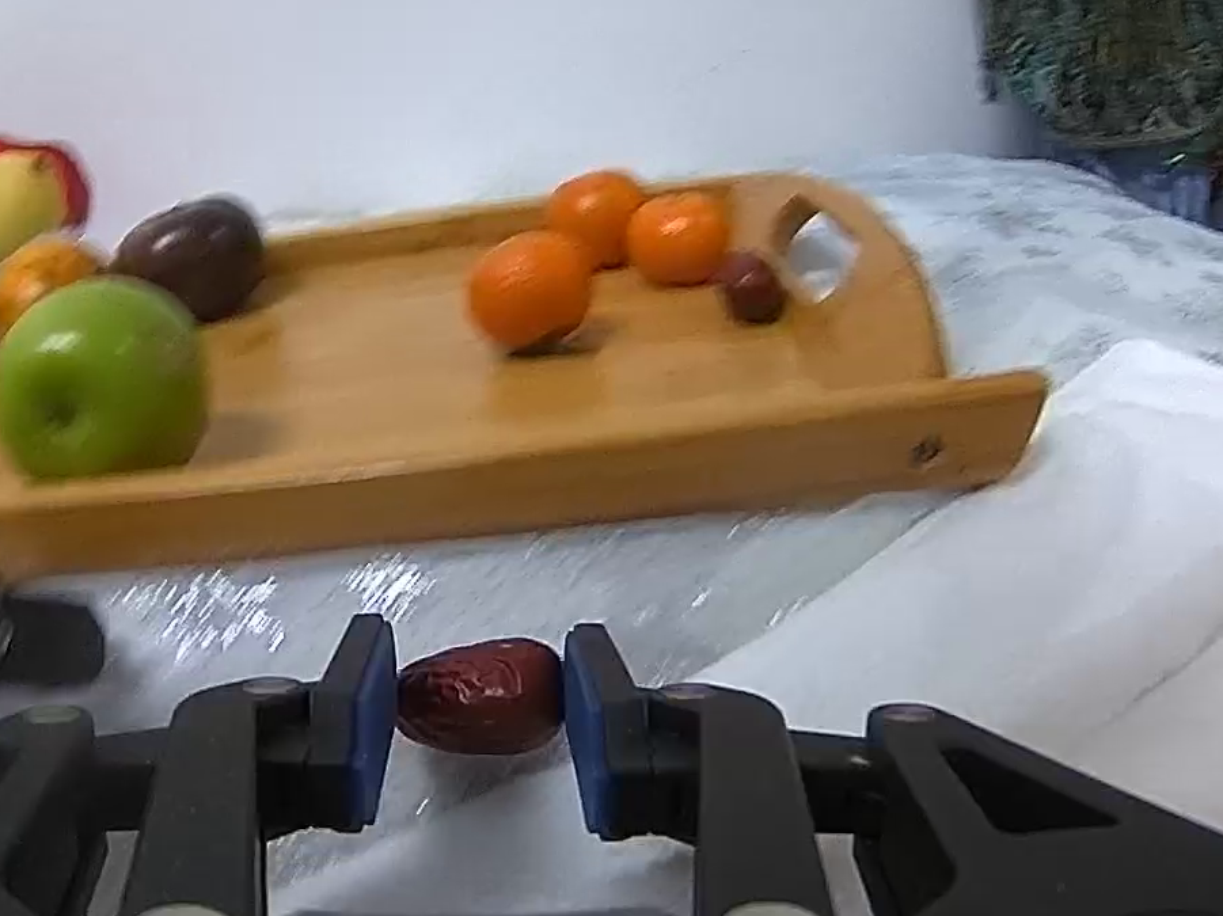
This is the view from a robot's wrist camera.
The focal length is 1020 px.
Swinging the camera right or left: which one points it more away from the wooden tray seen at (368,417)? Right
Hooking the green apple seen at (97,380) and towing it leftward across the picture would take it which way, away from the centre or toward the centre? Away from the centre
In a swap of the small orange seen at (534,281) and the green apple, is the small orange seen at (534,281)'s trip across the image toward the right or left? Left
